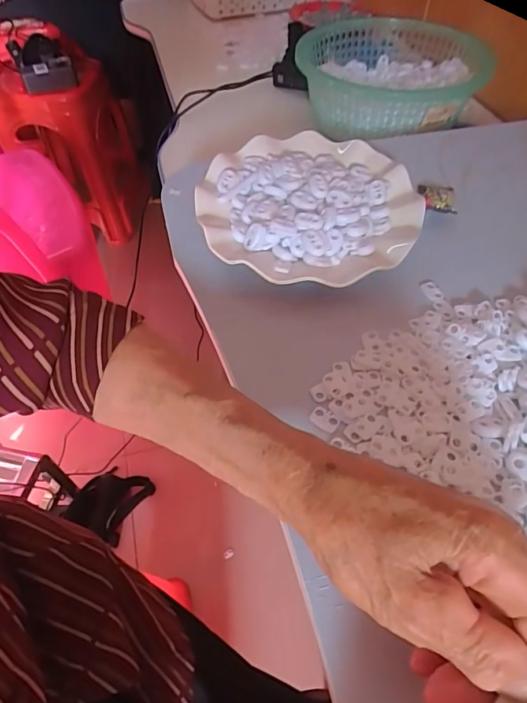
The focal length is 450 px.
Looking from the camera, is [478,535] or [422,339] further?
[422,339]

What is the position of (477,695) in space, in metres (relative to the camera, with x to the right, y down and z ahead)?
(0.079, 0.127, 0.167)

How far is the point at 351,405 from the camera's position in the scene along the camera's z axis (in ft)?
0.931

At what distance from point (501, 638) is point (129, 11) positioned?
1137 mm

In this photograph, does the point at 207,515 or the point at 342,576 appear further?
the point at 207,515

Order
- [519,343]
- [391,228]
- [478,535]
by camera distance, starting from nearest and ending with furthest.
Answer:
[478,535]
[519,343]
[391,228]

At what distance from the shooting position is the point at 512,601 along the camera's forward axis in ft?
0.515

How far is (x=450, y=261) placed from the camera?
14.23 inches

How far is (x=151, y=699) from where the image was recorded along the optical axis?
1.054 ft

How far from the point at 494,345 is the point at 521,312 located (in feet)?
0.143

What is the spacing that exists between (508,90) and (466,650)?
585mm

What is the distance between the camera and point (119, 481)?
38.87 inches

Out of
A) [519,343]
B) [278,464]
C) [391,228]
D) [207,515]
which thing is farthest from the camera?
[207,515]

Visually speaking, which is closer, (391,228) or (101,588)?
(101,588)

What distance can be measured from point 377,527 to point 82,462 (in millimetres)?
1011

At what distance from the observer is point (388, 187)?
38.5 cm

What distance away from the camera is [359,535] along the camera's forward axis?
0.161m

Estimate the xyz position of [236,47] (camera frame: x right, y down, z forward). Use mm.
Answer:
(-48, -530, 785)

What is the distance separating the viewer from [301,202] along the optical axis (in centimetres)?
35.6

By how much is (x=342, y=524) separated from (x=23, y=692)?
221 mm

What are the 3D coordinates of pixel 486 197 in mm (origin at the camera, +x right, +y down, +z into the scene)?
(199, -137, 401)

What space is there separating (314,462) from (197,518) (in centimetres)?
84.0

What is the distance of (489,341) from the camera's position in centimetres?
30.3
